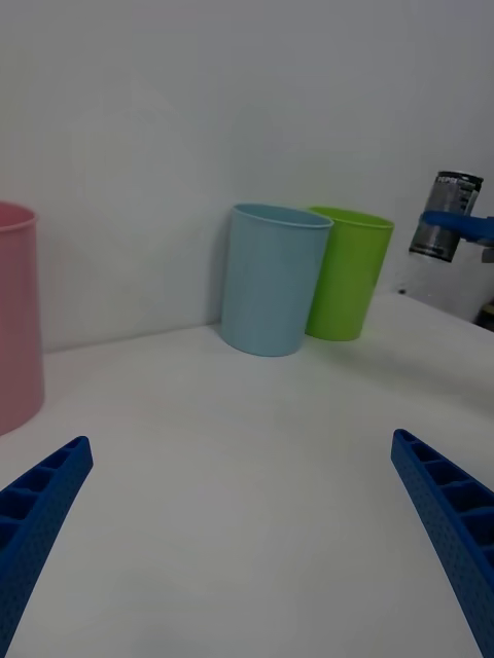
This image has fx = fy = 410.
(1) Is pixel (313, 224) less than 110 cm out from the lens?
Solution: Yes.
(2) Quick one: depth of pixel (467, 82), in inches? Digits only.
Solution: 33.1
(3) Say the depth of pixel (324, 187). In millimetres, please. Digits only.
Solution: 738
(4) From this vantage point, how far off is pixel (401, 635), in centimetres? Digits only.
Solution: 29.4
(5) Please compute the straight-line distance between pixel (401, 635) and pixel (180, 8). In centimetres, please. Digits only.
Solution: 65.7
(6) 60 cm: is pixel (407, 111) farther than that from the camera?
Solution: Yes.
